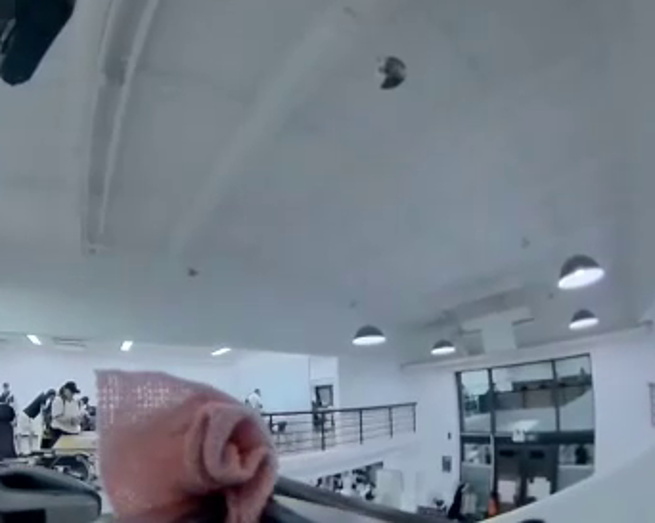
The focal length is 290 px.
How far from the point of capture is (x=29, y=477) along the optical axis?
0.355ft

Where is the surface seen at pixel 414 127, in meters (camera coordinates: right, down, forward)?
(0.848, -1.284, 2.885)

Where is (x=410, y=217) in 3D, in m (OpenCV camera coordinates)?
(1.064, -0.578, 3.942)

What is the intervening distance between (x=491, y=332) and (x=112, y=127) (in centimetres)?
621.6

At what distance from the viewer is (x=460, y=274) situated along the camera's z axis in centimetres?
506.6

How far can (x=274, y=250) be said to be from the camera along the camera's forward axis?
13.755ft

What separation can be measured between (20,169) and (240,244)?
9.068ft

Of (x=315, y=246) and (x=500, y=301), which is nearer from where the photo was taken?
(x=315, y=246)

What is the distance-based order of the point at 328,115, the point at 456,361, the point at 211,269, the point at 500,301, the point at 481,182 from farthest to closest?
the point at 456,361, the point at 500,301, the point at 211,269, the point at 481,182, the point at 328,115

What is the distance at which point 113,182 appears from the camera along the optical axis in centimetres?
257.1

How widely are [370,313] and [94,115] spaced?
16.571ft

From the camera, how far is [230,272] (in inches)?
160.50

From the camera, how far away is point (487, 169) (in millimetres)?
3269

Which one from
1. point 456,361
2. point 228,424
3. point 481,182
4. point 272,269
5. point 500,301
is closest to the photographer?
point 228,424

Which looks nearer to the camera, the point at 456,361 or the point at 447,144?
the point at 447,144

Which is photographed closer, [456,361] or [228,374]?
[228,374]

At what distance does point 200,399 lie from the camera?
8.7 centimetres

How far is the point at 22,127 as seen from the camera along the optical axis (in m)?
1.630

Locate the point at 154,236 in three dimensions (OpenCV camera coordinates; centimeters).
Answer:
(-221.8, -44.0, 344.9)

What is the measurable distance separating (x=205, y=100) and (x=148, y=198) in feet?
4.329

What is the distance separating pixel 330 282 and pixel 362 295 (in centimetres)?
71.4

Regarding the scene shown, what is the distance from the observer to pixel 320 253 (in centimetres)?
440.4

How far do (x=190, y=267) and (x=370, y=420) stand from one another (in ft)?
15.137
